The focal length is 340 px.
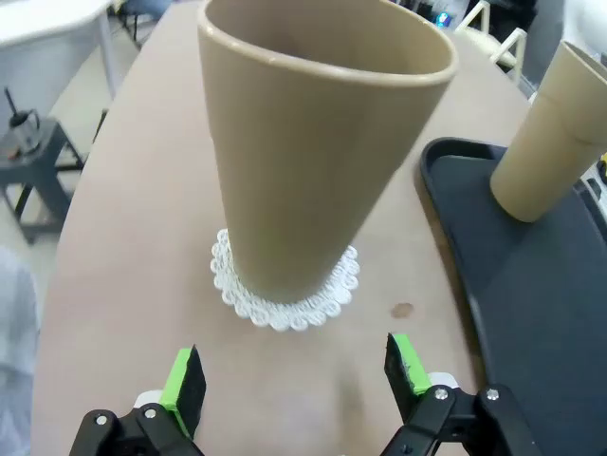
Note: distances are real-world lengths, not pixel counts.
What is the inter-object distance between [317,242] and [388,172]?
0.044 meters

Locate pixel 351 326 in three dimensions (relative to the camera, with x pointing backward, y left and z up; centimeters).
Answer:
(-20.6, -3.3, -5.7)

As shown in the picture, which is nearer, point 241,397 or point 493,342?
point 241,397

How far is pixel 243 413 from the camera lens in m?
0.168

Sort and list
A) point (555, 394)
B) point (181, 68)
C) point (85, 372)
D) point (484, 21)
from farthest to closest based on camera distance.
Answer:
point (484, 21), point (181, 68), point (555, 394), point (85, 372)

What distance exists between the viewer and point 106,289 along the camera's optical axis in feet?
0.640

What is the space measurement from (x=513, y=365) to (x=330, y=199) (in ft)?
0.634

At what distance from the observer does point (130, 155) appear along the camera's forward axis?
0.863ft

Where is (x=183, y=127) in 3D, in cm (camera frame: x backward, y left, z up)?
(-29.0, 10.4, 9.6)

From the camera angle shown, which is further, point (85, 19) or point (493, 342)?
point (85, 19)

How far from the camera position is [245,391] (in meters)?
0.175

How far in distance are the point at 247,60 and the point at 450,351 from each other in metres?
0.208

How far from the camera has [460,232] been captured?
0.257 meters

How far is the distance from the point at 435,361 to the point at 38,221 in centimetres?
152.4

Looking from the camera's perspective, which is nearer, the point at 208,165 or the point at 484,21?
the point at 208,165

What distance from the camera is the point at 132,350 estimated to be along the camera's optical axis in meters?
0.177

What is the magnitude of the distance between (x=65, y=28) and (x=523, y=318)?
33.92 inches

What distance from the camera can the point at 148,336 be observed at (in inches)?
7.23

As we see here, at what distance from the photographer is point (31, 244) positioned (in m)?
1.108

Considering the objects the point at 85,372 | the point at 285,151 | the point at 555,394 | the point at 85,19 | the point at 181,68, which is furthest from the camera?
the point at 85,19

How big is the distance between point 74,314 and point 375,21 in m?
0.230

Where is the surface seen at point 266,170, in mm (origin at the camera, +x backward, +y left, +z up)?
(-106, 10, 20)

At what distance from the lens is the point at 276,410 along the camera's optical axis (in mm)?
172
